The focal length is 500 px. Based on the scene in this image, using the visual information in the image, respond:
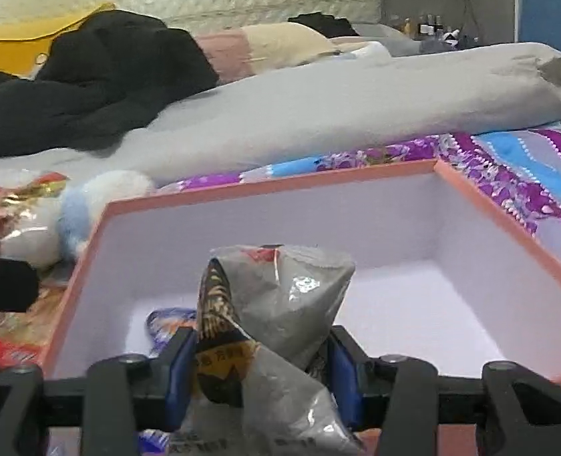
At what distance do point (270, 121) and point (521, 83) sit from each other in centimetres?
50.8

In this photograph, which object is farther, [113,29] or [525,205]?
[113,29]

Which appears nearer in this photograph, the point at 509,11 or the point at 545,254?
the point at 545,254

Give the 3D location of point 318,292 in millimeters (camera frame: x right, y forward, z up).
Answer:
(10, 129, -17)

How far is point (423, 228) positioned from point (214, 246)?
214 millimetres

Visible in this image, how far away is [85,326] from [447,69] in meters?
0.851

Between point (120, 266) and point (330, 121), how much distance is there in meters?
0.417

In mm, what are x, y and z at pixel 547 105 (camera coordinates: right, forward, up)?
(541, 875, 244)

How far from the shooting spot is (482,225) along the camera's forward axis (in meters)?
0.395

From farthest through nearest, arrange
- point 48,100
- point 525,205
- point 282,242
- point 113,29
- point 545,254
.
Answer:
point 113,29
point 48,100
point 525,205
point 282,242
point 545,254

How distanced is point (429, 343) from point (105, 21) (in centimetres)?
91.3

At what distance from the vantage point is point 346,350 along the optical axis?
0.372ft

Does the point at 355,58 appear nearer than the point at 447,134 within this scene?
No

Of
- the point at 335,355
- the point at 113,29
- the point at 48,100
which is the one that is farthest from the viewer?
the point at 113,29

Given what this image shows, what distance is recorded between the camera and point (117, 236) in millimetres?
458

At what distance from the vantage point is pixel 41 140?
0.789 meters

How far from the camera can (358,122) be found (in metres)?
0.747

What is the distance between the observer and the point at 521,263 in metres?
0.337

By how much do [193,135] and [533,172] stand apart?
0.536 m

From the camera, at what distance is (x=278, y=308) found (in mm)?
127

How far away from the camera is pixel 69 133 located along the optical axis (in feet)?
2.611

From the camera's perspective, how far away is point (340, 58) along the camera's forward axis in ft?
3.644

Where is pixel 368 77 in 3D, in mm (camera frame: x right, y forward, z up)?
(173, 918, 290)
